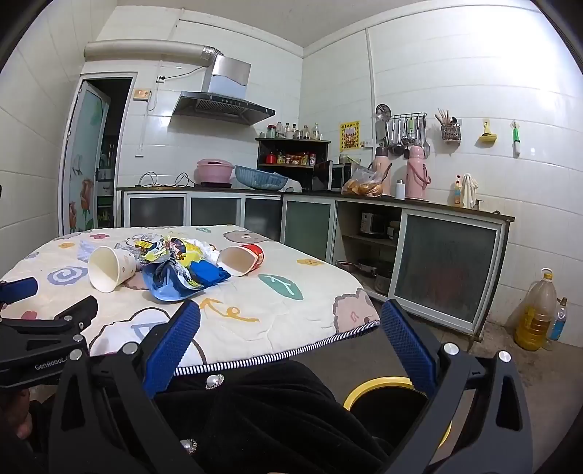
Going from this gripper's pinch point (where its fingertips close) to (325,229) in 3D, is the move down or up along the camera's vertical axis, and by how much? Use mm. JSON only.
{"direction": "up", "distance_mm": 91}

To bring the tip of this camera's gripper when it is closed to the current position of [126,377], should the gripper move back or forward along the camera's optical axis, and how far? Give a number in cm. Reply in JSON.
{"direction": "back", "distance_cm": 8.1}

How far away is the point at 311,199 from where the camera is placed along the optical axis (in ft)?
5.73

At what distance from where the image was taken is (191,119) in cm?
188.0

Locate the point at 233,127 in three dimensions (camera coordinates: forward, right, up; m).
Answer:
(2.182, -0.642, 1.193)

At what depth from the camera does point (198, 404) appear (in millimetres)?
148

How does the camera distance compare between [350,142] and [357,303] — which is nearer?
[357,303]

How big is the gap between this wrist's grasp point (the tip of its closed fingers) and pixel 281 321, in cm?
20.8

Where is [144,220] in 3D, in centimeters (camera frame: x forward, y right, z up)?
(137.1, -107.5, 12.0)

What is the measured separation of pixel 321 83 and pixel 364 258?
83.88 inches

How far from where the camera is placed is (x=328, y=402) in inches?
6.94

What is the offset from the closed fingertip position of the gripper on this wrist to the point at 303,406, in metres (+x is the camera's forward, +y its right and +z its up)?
(0.037, 0.009, -0.123)

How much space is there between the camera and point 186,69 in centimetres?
164.6

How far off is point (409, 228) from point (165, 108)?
232.4 centimetres

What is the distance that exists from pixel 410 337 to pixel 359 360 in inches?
39.71

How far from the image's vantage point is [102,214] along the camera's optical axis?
214.5 centimetres

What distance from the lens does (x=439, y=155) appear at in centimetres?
138.2

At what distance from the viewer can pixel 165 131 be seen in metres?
1.75

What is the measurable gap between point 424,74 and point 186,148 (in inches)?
92.88

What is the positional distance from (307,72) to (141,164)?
2.38 metres

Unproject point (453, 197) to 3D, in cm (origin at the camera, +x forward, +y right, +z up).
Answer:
(133.0, 120.2, 29.6)

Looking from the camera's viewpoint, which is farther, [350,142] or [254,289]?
[350,142]

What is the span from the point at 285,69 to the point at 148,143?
6.512 feet

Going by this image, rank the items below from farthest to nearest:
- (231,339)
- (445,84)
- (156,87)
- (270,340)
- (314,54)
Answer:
1. (314,54)
2. (156,87)
3. (445,84)
4. (270,340)
5. (231,339)

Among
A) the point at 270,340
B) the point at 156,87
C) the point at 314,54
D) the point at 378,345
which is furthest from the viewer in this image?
the point at 314,54

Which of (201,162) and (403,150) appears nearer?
(403,150)

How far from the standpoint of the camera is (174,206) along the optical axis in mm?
1489
